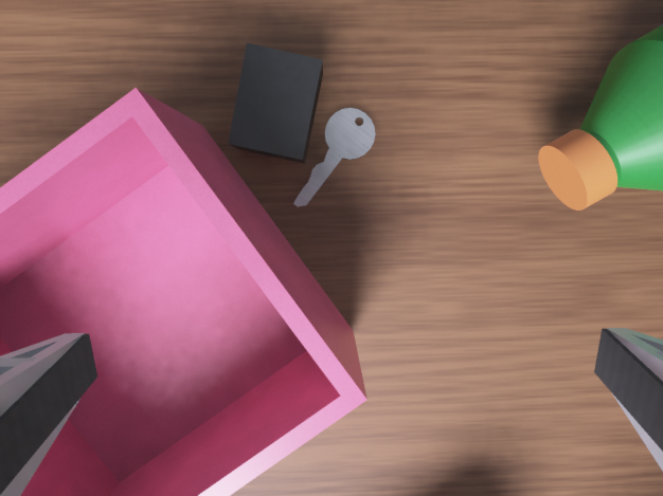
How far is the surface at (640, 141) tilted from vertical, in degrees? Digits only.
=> 56
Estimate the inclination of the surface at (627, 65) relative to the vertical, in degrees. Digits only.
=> 11
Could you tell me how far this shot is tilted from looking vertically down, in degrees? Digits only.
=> 6
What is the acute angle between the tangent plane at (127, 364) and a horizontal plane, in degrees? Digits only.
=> 0
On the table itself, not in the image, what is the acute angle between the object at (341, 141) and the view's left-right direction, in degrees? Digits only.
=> 62
